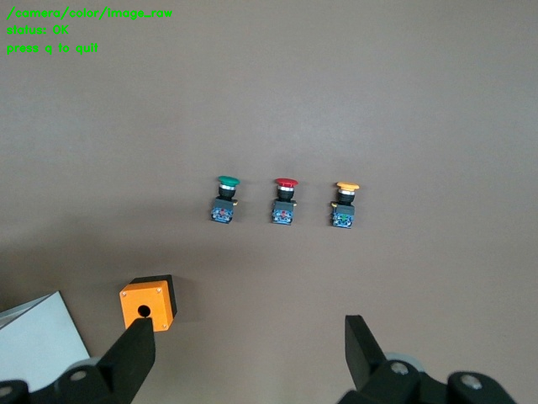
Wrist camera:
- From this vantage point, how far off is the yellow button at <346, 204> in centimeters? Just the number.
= 58.0
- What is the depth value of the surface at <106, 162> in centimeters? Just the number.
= 57.4
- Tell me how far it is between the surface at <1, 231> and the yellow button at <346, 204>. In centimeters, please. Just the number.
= 62.5
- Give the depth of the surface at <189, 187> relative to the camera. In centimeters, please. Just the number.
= 58.4
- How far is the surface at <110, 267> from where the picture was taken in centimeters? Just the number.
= 59.9
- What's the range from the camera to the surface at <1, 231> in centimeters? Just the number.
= 58.3
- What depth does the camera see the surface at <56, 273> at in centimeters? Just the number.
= 59.6
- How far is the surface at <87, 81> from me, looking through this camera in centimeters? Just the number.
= 55.4
